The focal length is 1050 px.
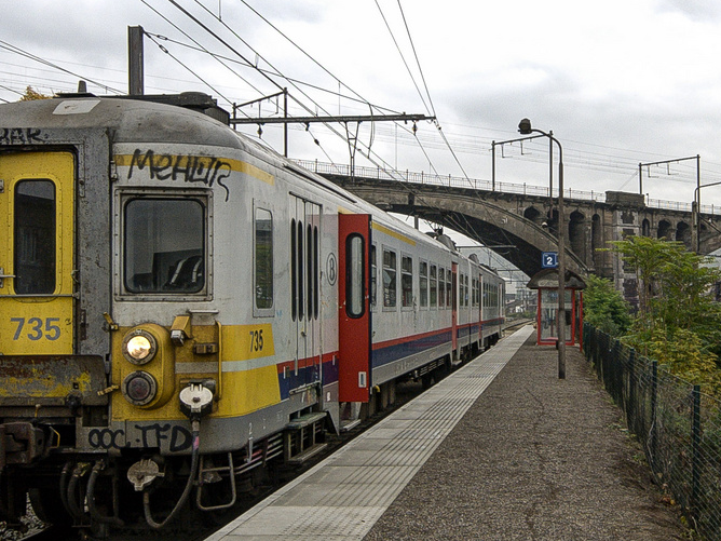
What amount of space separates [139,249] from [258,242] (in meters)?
1.01

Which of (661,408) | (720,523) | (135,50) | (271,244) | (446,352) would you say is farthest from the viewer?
(446,352)

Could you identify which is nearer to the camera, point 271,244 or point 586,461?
point 271,244

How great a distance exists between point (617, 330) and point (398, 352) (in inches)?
534

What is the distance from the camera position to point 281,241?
29.9ft

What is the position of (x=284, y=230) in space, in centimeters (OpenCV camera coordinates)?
(-63, -36, 923)

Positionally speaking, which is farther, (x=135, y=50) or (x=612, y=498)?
(x=135, y=50)

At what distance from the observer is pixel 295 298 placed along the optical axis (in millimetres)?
9648

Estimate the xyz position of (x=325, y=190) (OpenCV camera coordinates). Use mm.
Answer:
(-354, -865, 11366)

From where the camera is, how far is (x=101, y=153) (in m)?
7.60

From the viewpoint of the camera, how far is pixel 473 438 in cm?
1362

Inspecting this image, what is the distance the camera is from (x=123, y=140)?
7.67 m

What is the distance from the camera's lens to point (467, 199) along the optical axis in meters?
61.5

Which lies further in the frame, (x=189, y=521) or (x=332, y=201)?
(x=332, y=201)

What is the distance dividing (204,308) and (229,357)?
39cm

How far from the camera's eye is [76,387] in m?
7.57

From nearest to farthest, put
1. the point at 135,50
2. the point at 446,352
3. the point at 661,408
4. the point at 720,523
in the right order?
the point at 720,523 → the point at 661,408 → the point at 135,50 → the point at 446,352

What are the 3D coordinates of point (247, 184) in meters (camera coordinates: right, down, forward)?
(-0.83, -0.66, 8.06)

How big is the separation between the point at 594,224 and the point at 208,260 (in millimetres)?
62693

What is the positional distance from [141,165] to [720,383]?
1350 cm

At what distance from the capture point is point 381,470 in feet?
36.7

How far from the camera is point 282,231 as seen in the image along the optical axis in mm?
9148

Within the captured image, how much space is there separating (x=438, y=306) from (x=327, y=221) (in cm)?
1179
